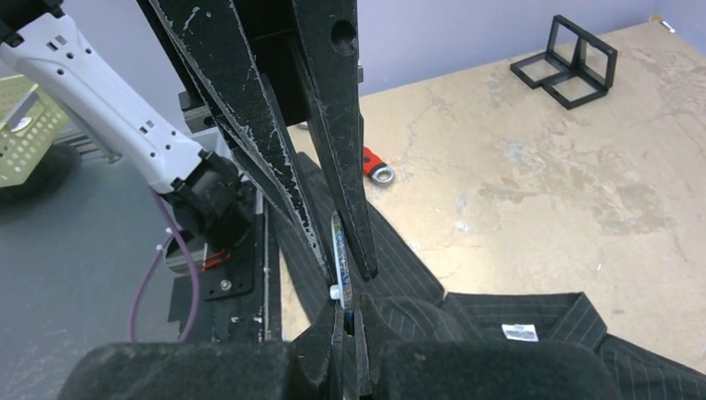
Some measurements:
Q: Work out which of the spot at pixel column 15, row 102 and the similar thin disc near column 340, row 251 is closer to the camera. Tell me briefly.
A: The similar thin disc near column 340, row 251, it seems.
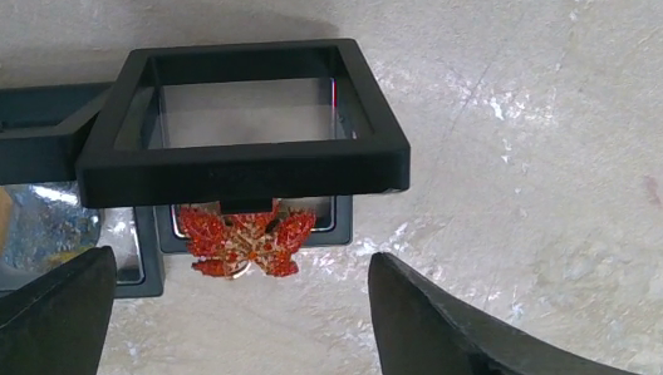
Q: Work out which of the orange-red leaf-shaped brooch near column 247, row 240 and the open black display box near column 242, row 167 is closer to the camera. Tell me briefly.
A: The open black display box, it seems.
